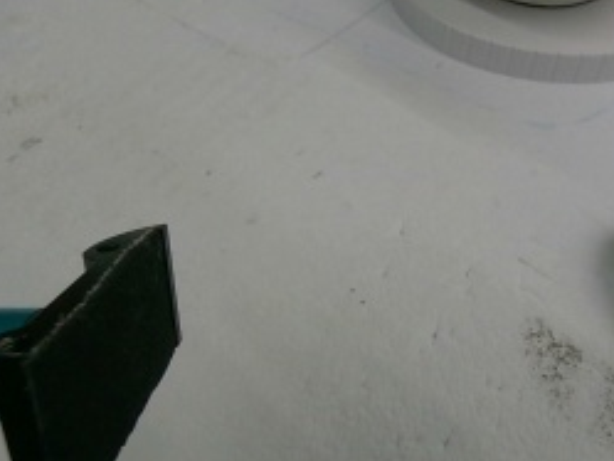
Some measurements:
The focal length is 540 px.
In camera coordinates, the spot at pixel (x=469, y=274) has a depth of 18.2 centimetres.
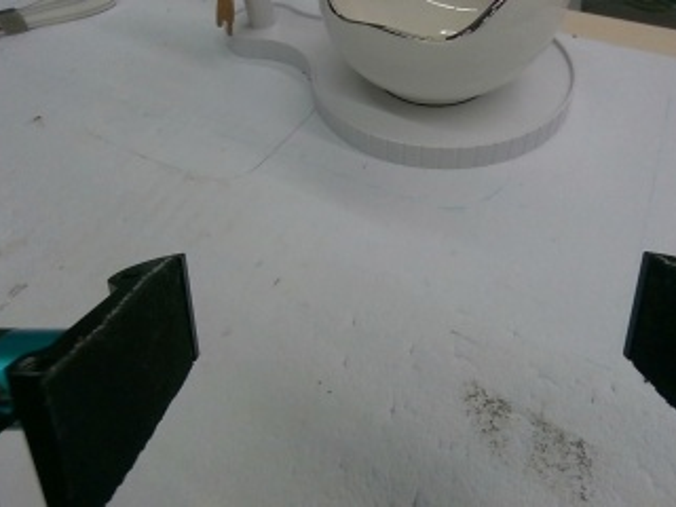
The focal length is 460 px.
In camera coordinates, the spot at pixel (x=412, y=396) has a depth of 18.1 centimetres.
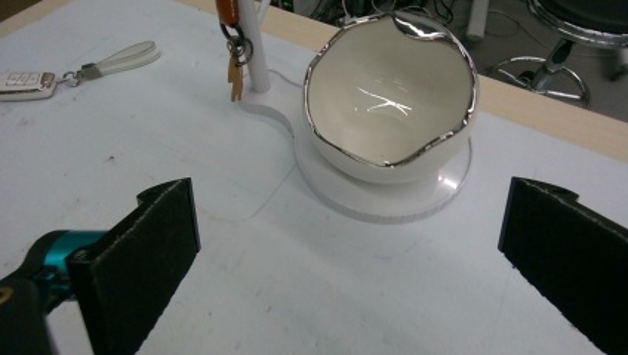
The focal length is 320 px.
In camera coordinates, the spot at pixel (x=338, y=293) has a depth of 24.4 centimetres.
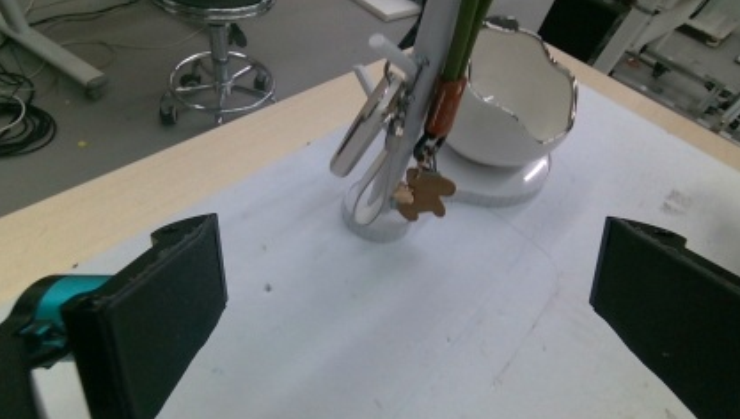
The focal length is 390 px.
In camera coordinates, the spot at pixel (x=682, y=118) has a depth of 56.0 centimetres.
